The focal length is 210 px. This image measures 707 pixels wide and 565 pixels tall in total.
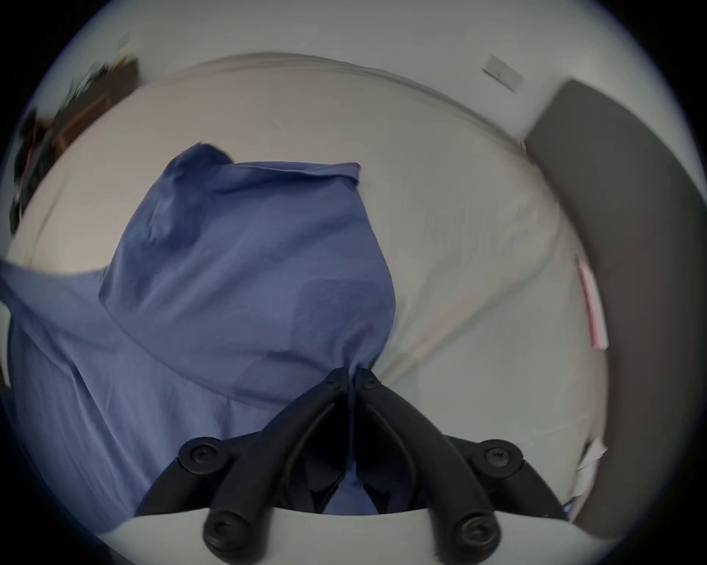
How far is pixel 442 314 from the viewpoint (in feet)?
0.470

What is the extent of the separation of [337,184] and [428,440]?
0.180 meters

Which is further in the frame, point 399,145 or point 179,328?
point 399,145

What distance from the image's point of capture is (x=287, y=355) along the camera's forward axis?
0.394 feet

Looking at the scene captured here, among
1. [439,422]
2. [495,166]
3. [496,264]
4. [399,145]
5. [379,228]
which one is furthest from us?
[495,166]

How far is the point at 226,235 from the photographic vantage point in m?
0.144

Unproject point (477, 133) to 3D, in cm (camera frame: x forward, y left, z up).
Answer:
(39.8, -33.1, 39.9)

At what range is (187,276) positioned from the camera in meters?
0.128

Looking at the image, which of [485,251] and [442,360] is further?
[485,251]

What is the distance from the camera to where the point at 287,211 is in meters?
0.153

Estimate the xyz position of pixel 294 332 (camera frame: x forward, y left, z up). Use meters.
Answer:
(0.125, 0.037, -0.031)

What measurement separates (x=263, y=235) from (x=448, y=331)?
0.153 metres

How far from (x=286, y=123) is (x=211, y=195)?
135mm

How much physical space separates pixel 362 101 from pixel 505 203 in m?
0.303

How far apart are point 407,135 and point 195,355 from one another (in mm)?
361

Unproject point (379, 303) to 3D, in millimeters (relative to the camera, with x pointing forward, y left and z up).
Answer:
(137, -17, -14)

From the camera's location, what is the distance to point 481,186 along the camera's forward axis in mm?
247

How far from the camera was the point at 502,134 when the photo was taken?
1.837 ft

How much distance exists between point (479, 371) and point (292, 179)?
0.720 feet

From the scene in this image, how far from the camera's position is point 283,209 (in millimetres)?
154

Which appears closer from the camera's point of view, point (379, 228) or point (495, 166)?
point (379, 228)

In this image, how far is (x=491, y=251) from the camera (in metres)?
0.190

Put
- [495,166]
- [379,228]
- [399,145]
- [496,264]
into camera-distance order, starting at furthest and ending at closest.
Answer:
[495,166] → [399,145] → [496,264] → [379,228]
